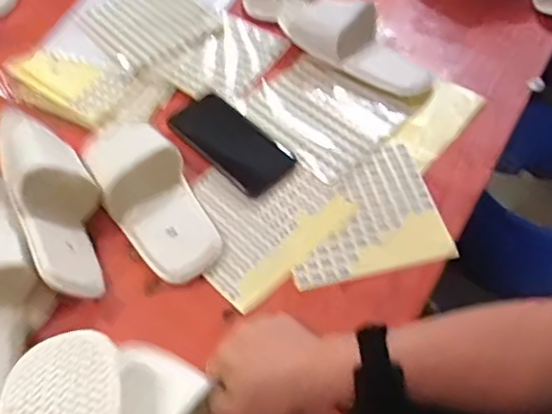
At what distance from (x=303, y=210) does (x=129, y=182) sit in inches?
7.50

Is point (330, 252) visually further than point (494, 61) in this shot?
No

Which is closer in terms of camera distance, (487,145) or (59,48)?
(487,145)

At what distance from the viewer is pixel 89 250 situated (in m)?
0.590

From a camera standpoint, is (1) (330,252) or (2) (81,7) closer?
(1) (330,252)

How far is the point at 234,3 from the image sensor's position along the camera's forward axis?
2.711ft

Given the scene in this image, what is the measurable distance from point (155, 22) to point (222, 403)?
547 millimetres

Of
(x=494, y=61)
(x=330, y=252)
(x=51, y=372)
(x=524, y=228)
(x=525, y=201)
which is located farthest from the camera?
(x=525, y=201)

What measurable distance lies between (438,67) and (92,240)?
1.616 ft

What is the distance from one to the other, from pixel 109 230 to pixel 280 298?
198mm

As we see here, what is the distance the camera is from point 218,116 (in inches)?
27.31

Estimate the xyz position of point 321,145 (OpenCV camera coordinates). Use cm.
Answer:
(5.4, -7.3, 68.3)

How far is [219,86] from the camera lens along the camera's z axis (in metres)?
0.749

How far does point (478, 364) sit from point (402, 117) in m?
0.349

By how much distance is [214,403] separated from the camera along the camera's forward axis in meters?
0.482

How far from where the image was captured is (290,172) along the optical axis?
0.662 m

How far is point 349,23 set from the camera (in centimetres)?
71.5

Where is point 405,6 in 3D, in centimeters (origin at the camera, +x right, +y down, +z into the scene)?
(19.8, -30.7, 86.5)

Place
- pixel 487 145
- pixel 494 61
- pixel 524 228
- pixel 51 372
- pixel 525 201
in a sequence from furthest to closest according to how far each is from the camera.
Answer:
1. pixel 525 201
2. pixel 524 228
3. pixel 494 61
4. pixel 487 145
5. pixel 51 372

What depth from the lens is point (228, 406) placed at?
18.47 inches

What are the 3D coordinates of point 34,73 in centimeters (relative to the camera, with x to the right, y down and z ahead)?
(-32.3, -17.9, 75.8)

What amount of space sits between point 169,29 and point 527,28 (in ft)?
1.621

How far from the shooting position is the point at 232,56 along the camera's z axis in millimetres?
781
